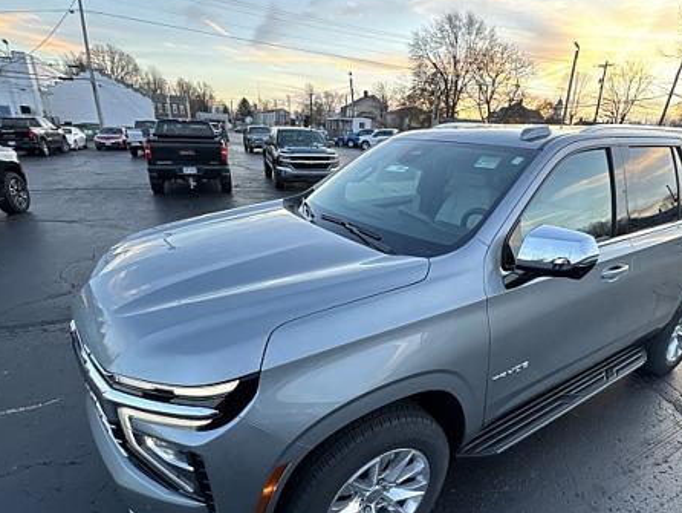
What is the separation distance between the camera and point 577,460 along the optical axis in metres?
2.52

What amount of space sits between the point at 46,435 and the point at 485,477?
269cm

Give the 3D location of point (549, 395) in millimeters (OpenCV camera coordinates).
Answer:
(1186, 789, 2387)

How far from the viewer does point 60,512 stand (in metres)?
2.29

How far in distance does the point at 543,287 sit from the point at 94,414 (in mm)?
2073

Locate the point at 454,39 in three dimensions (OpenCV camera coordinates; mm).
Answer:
(14062, -26047, 55833)

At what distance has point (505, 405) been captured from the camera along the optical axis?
7.01 feet

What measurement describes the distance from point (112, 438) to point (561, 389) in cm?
226

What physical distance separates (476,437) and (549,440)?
94 cm

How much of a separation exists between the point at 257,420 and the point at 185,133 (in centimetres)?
1306

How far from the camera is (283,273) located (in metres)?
1.92

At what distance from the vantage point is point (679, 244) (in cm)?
284

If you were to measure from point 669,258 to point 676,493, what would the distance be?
145 cm

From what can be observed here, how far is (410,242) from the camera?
2172 mm

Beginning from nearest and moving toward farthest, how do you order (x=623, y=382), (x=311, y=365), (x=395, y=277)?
(x=311, y=365) < (x=395, y=277) < (x=623, y=382)

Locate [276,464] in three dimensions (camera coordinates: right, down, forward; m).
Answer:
(-0.21, 0.70, 1.49)

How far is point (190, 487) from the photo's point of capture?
1.52m

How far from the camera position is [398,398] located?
1.71m

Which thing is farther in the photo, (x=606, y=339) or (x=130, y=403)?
(x=606, y=339)

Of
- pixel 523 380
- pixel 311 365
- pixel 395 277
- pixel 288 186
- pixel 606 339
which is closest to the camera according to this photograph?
pixel 311 365

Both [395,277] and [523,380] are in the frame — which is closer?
[395,277]

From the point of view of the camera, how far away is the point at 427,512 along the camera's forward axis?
2.01m

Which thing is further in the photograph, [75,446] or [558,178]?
[75,446]
